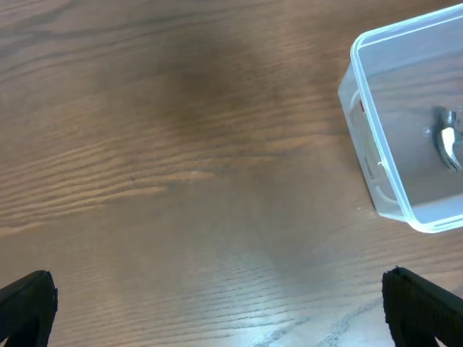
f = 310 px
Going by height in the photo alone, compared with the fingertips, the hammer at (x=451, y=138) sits higher.
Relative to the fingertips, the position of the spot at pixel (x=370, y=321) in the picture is lower.
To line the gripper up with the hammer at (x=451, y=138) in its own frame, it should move 25.5 cm right and 4.8 cm down.
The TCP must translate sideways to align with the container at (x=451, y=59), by 26.5 cm right.
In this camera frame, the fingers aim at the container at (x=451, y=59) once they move up.
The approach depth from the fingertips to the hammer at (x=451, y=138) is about 26.8 cm.
